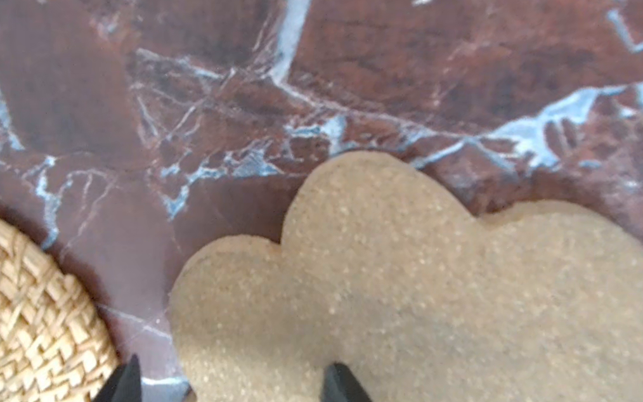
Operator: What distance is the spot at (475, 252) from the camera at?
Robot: 10 cm
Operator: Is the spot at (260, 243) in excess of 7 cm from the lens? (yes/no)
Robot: Yes
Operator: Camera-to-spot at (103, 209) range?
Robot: 10 cm
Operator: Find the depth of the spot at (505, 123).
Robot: 10 cm
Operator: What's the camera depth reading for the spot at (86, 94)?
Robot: 9 cm
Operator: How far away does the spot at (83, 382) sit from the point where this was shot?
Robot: 11 cm
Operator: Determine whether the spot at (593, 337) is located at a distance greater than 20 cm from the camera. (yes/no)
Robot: No
